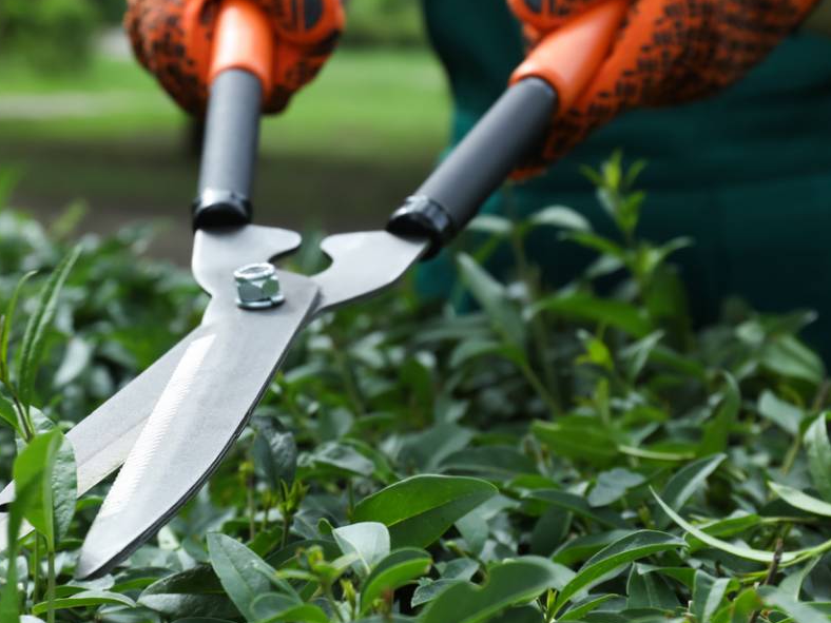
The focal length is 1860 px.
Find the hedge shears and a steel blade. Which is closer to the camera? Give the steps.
Hedge shears: pixel (268, 295), depth ≈ 93.9 cm
Steel blade: pixel (195, 422), depth ≈ 83.5 cm
Compare the depths: 83.5 < 93.9
Answer: steel blade
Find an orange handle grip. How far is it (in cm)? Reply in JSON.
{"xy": [575, 51], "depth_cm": 106.5}
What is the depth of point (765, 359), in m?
1.108
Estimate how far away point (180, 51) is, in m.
1.147
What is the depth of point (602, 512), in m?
0.910
